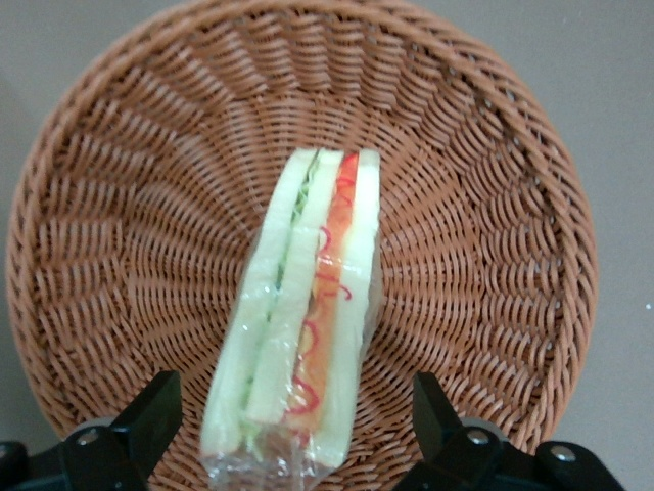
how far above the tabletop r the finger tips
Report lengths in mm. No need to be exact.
89 millimetres
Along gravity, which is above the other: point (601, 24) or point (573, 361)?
Point (573, 361)
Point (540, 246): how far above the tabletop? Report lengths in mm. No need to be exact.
45 millimetres
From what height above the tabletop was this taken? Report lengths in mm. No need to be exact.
245 millimetres
